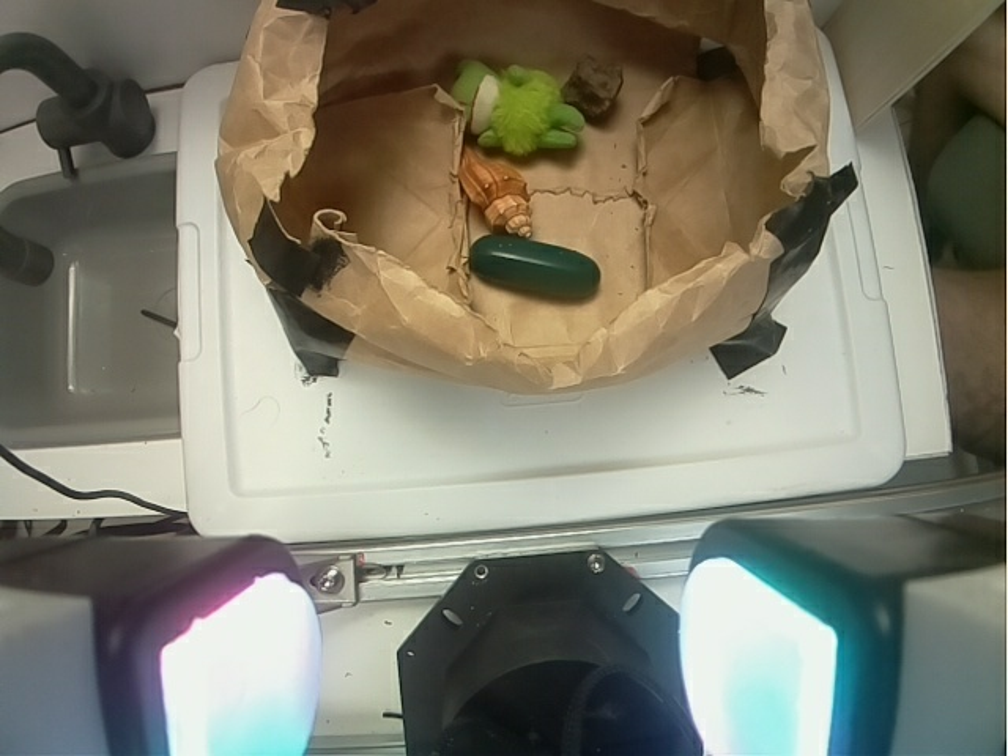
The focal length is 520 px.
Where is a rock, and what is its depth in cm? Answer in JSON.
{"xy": [594, 84], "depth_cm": 27.7}
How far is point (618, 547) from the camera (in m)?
0.283
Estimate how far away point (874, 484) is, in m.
0.280
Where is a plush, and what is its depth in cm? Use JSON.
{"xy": [520, 107], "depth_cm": 27.5}
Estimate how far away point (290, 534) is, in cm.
28.7
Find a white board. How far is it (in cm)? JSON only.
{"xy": [550, 451], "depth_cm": 28.5}
